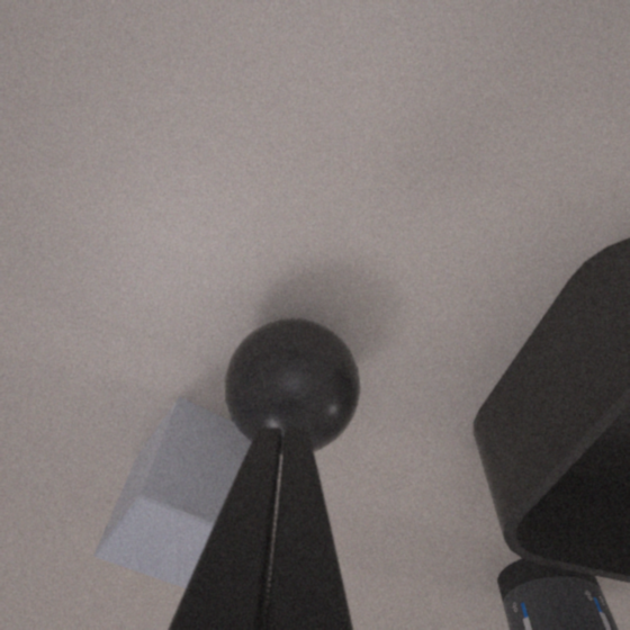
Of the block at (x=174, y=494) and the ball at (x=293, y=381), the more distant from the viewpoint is the block.
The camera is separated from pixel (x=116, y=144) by 0.176m.
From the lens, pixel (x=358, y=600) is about 0.361m away.
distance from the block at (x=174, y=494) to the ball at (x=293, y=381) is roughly 0.083m
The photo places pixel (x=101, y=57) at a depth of 0.160m.
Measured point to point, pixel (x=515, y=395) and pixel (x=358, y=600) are 0.239m apart.
